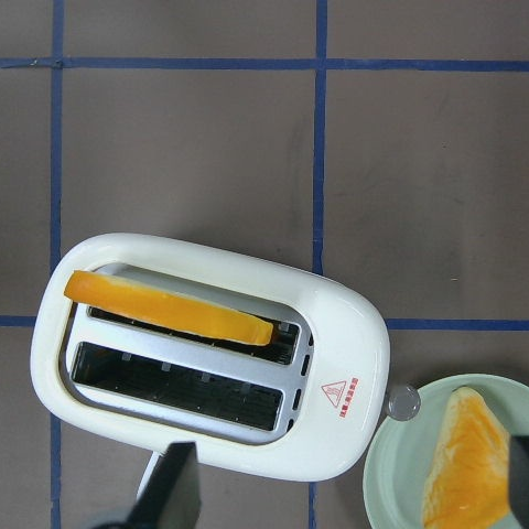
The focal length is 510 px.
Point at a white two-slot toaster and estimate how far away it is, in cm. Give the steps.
Location: (285, 408)
Edge pixels: (38, 315), (383, 397)
Size in pixels = √((383 − 38)² + (397 − 315)²) = 355 px
Real size ≈ 22.0 cm
Depth = focal length × real size ÷ size in pixels = 510 × 22.0 ÷ 355 = 31.6 cm
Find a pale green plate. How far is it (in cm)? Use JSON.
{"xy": [399, 457], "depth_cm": 47.9}
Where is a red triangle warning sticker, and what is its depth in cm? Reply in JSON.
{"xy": [333, 390], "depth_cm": 31.3}
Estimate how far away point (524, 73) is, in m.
0.471
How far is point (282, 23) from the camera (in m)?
0.471
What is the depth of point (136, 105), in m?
0.474
